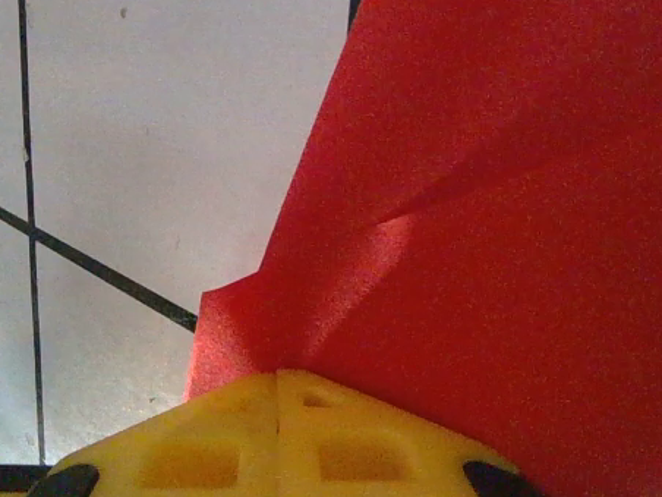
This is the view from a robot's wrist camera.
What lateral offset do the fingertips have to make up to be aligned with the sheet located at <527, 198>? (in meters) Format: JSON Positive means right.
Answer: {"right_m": 0.026}
